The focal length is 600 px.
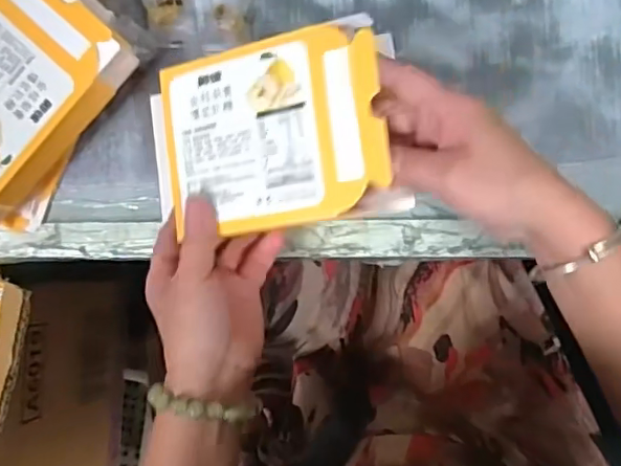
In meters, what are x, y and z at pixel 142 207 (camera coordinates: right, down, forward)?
(-0.119, -0.018, 0.424)

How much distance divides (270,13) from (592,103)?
0.226 meters

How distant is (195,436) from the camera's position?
1.057 feet

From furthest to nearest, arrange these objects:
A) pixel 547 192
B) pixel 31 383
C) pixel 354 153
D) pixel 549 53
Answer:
pixel 31 383
pixel 549 53
pixel 354 153
pixel 547 192

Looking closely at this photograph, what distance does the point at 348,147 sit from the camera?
0.316m

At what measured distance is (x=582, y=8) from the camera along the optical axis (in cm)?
38.9

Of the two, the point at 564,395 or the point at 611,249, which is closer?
the point at 611,249

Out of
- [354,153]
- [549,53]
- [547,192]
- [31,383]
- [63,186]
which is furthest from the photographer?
[31,383]

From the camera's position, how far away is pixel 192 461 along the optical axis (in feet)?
1.050

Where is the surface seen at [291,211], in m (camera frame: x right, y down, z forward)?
(-0.010, -0.012, 0.332)

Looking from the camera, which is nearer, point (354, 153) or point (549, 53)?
point (354, 153)

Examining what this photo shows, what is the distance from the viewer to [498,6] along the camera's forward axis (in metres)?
0.397

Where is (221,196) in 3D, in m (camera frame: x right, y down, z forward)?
(-0.052, -0.022, 0.351)

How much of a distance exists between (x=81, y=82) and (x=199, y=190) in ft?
0.362

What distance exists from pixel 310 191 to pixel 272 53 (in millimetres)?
81

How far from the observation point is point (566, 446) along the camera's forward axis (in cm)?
41.9

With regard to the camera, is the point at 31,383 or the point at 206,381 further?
the point at 31,383

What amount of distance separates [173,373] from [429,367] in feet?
0.651

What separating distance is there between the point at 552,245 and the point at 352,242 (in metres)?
0.141

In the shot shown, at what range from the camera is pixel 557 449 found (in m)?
0.414

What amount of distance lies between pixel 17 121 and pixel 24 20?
6.7cm

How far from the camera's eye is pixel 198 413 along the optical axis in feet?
1.050

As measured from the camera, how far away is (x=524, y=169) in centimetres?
28.2
